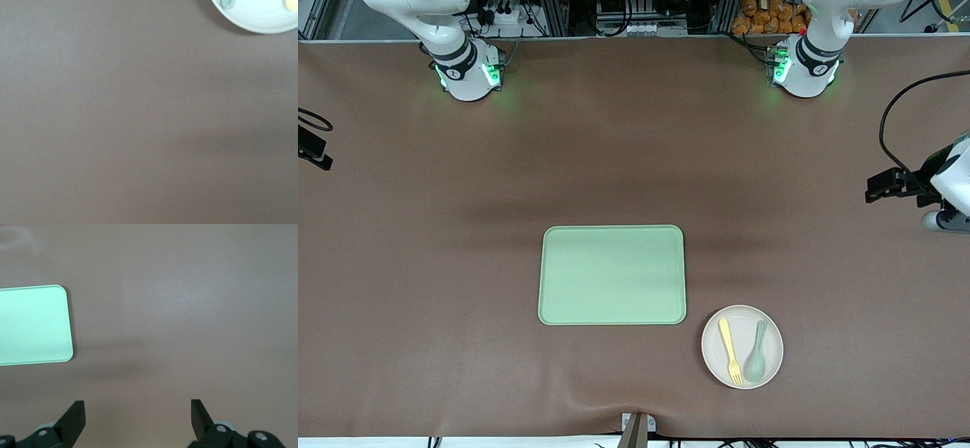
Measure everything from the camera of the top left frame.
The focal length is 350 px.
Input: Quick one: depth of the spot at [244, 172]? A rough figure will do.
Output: About 21 in.
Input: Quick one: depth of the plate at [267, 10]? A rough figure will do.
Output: About 20 in.
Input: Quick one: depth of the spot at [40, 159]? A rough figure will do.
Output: About 21 in.
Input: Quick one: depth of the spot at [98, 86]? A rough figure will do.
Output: About 21 in.
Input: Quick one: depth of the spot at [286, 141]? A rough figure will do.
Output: About 21 in.
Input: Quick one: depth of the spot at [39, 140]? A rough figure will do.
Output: About 21 in.
